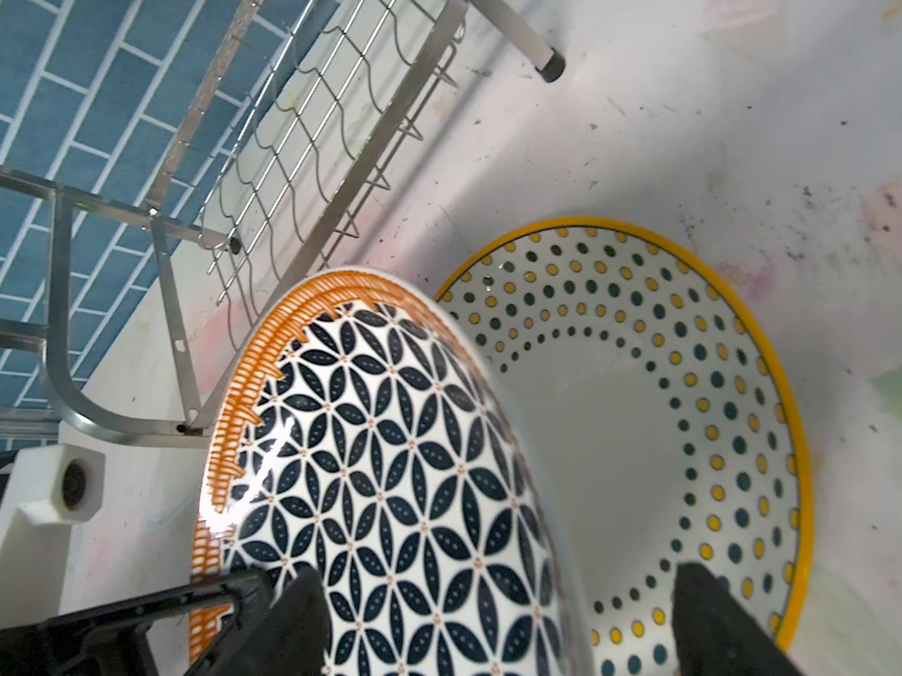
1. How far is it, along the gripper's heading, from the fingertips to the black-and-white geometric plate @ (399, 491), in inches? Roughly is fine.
3 in
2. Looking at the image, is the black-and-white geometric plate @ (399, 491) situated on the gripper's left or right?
left
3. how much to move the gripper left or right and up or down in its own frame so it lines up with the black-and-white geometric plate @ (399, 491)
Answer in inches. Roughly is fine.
1 in left, then 3 in down
